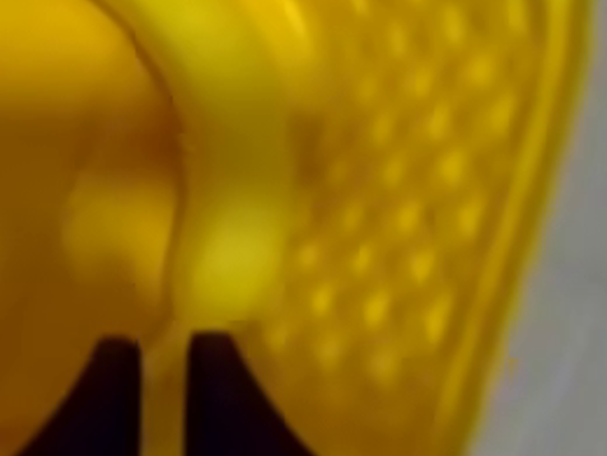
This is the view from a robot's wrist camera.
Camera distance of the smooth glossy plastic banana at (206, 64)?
11.1 in

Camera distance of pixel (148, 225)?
10.8 in

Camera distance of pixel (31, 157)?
10.3 in

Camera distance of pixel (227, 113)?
11.1 in

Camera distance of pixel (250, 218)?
10.9 in

